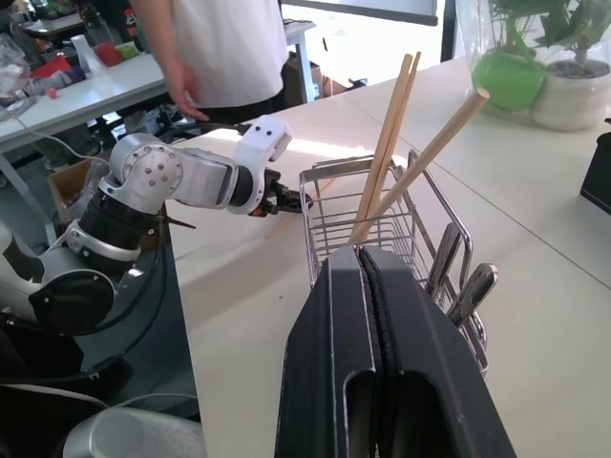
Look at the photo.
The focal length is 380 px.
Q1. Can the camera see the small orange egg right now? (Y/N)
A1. N

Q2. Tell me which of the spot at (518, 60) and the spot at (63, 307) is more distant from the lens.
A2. The spot at (518, 60).

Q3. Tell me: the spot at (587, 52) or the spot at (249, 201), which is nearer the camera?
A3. Should be the spot at (249, 201).

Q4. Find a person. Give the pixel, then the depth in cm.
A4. (225, 48), 90.1 centimetres

